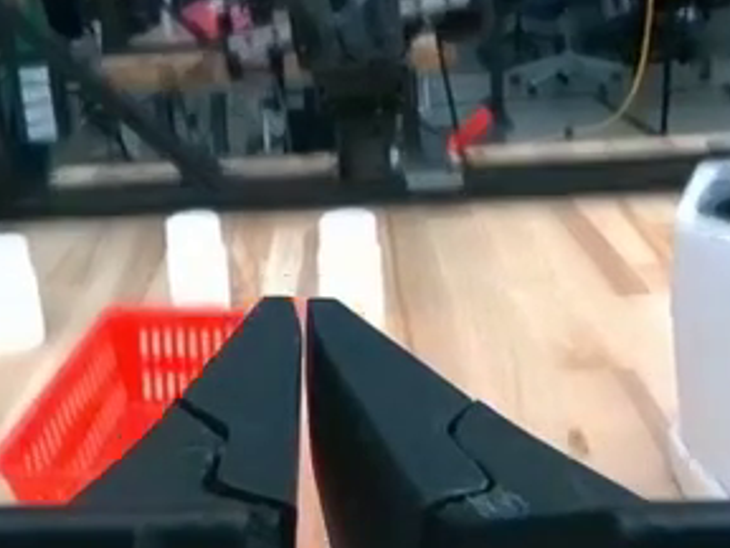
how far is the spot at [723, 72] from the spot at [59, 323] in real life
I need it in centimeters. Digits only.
417.1
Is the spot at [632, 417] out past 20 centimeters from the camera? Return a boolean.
true
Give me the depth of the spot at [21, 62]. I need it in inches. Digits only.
28.8
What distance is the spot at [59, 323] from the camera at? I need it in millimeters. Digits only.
565
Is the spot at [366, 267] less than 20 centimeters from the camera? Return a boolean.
false
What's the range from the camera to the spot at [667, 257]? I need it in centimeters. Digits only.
63.7
